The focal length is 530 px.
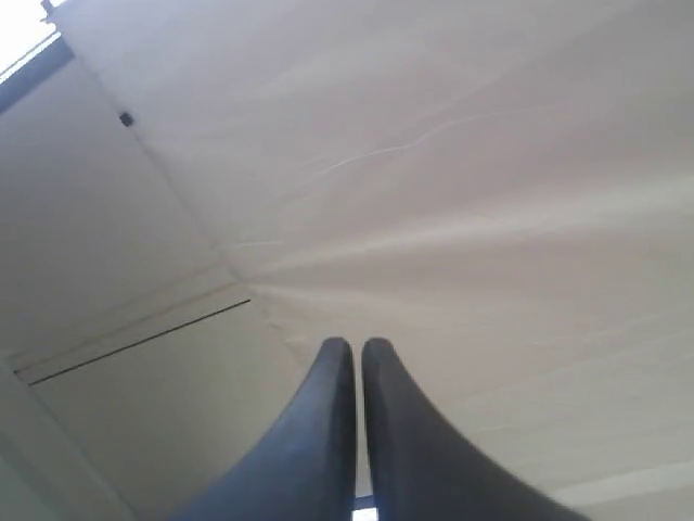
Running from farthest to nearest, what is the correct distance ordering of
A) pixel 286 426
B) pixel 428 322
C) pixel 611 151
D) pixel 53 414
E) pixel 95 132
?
1. pixel 53 414
2. pixel 95 132
3. pixel 428 322
4. pixel 611 151
5. pixel 286 426

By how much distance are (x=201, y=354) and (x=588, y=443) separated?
0.839 m

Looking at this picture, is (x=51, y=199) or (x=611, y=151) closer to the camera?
(x=611, y=151)

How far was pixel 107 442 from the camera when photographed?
1.484 m

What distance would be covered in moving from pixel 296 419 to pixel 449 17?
70.1 cm

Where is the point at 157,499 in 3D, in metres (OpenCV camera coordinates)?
(-0.538, 0.753, 1.543)

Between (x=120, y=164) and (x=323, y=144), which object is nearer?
(x=323, y=144)

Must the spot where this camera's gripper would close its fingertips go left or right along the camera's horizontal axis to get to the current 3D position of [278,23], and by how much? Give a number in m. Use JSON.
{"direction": "left", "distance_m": 0.096}

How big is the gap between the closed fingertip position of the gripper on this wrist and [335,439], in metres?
0.039

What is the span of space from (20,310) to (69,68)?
2.113 feet

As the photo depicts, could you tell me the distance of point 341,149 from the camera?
801 mm

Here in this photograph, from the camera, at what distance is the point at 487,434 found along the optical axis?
94.9cm

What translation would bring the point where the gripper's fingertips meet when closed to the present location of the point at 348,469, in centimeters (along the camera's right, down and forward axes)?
(-0.1, 1.0, -2.0)

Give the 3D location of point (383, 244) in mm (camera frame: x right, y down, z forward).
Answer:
(59, 14, 847)

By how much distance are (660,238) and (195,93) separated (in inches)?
27.73

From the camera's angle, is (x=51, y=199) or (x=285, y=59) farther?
(x=51, y=199)

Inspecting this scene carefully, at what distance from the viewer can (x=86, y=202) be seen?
1.139m

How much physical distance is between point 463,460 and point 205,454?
1.500 meters

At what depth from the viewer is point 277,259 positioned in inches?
35.25

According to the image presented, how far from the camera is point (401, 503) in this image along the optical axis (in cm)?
6.2

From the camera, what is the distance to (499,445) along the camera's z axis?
0.951m

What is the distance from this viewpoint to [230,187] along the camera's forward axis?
862mm

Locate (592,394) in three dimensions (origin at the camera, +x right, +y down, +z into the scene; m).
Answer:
(0.397, 0.256, 0.870)

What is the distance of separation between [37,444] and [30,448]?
1.9 centimetres

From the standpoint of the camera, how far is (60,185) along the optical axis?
3.721 feet

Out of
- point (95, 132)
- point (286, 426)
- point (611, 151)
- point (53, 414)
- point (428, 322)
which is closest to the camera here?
point (286, 426)

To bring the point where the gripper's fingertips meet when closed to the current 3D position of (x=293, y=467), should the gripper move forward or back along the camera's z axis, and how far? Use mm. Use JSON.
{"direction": "back", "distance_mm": 48}
